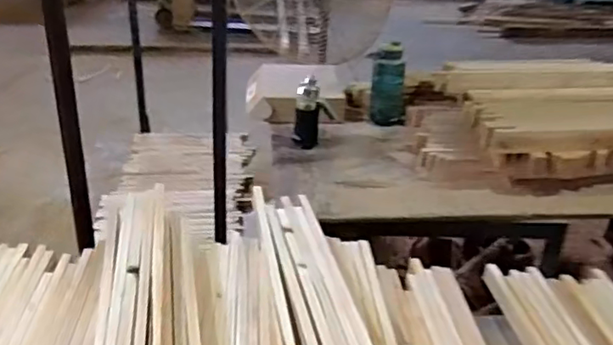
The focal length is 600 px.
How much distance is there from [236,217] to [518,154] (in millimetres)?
971

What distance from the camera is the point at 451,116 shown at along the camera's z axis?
1.740 m

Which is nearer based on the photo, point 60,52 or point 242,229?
point 60,52

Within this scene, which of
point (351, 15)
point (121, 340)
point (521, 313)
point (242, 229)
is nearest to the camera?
point (121, 340)

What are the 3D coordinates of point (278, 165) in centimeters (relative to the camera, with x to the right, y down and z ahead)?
(-7.5, -2.0, 162.2)

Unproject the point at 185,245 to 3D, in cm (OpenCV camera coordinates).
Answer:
(-22.4, 13.4, 110.1)

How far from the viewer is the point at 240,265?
115.0 centimetres

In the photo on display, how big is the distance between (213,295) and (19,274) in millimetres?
388

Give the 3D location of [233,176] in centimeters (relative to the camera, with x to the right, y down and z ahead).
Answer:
(-31.2, 1.6, 255.7)

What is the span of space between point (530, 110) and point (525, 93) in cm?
6.7

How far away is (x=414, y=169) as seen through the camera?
5.293ft

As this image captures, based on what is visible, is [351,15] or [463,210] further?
[351,15]

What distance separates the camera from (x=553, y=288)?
3.767 ft

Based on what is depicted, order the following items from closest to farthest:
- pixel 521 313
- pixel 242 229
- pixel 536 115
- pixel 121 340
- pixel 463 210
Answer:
pixel 121 340 → pixel 521 313 → pixel 463 210 → pixel 536 115 → pixel 242 229

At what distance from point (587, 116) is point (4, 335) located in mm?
1450

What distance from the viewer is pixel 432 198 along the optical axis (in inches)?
58.43

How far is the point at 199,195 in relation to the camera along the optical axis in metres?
2.368

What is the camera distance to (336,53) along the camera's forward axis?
239.6 centimetres

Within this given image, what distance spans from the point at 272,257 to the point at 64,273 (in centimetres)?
40.3

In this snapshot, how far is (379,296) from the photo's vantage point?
109.3 cm

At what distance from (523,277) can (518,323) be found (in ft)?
0.376

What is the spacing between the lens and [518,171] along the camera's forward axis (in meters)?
1.520

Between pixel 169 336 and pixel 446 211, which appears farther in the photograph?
pixel 446 211
